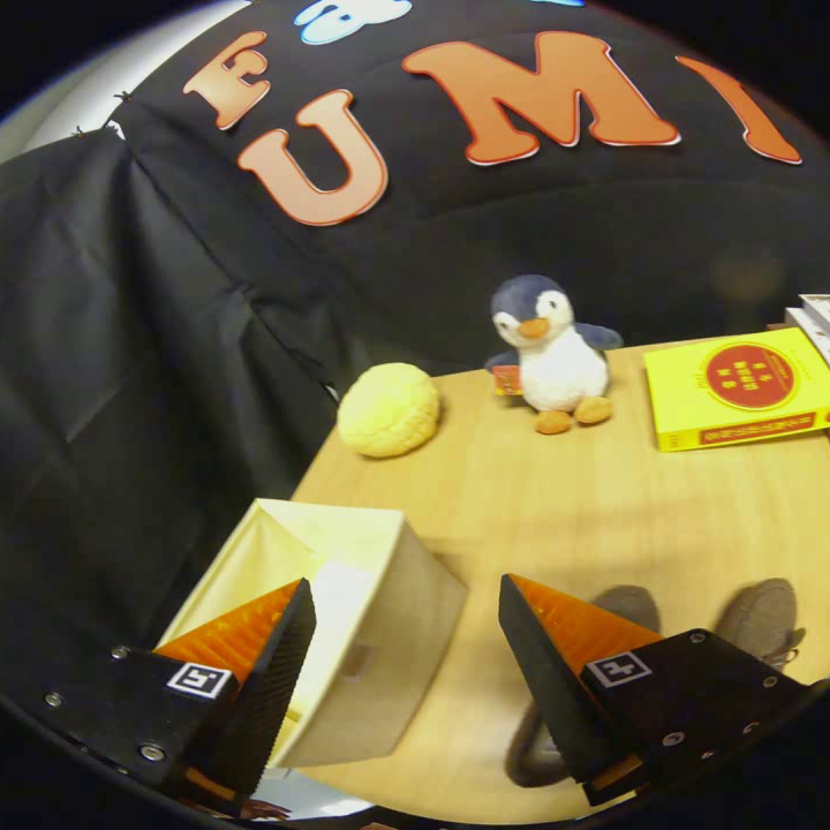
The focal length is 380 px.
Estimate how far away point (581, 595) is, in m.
0.31
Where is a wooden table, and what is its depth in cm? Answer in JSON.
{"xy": [578, 507], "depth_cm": 38.7}
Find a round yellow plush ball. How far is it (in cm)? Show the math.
Pixel: (389, 409)
Edge pixels: (342, 401), (438, 421)
Size in the image = sqrt((438 - 342)^2 + (421 - 401)^2) = 98 px
True size: about 14.6 cm
Depth = focal length * true size / size in the image = 380 * 14.6 / 98 = 56.6 cm
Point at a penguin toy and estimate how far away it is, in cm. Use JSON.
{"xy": [557, 356], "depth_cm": 44.3}
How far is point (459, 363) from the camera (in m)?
0.83
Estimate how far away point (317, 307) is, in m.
0.88
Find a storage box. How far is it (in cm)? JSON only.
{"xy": [357, 623], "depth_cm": 21.2}
